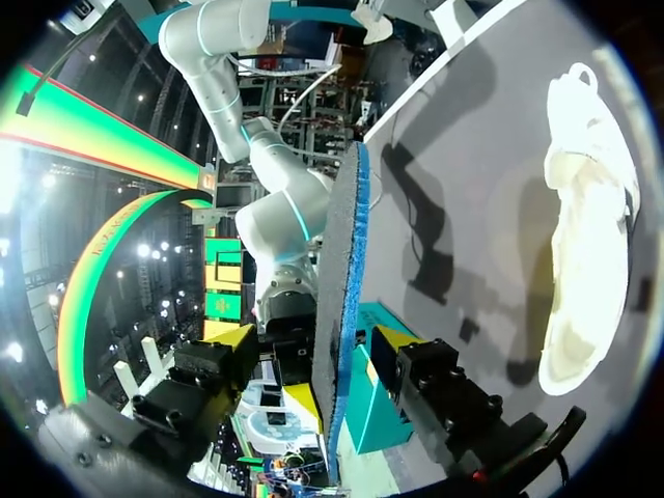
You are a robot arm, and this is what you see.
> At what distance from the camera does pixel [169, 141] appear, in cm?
390.2 cm
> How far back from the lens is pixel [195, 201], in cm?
520.5 cm
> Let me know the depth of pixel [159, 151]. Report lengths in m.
3.426 m
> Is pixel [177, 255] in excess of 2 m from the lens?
Yes
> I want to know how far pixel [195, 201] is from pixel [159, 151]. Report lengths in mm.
1958 mm
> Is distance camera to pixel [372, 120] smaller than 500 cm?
Yes
